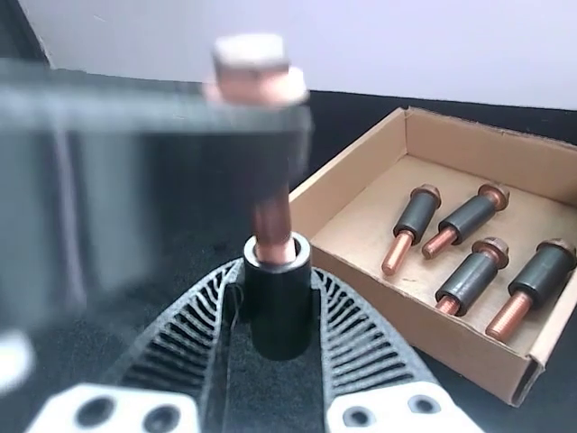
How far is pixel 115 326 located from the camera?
10.76 inches

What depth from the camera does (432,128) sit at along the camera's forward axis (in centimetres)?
29.9

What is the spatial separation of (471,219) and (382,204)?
0.204ft

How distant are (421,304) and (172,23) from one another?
0.429m

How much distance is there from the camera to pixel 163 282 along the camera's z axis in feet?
0.889

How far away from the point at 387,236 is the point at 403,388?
0.639 ft

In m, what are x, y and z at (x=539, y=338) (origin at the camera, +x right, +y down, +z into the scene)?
(0.101, 0.051, 0.163)

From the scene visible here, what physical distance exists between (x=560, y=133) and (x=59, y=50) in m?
0.623

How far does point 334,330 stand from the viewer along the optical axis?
9.9 cm

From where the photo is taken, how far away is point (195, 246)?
294mm

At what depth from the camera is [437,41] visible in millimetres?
364

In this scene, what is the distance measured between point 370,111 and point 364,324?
329mm

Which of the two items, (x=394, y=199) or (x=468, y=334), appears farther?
(x=394, y=199)

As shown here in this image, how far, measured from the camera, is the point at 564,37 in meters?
0.320

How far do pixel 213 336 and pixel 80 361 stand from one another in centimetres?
20.2

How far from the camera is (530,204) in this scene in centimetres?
27.0

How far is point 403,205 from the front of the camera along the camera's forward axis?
0.946ft

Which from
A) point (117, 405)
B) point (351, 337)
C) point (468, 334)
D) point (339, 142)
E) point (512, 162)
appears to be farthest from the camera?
point (339, 142)

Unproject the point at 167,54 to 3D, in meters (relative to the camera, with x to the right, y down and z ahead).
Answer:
(-0.144, -0.192, 0.506)

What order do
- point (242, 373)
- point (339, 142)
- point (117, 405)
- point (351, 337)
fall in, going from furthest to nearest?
point (339, 142) > point (242, 373) > point (351, 337) > point (117, 405)

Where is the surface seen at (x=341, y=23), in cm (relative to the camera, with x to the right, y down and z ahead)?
(5.5, -17.8, 39.2)

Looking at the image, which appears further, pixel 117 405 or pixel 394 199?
pixel 394 199

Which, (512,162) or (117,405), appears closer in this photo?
(117,405)
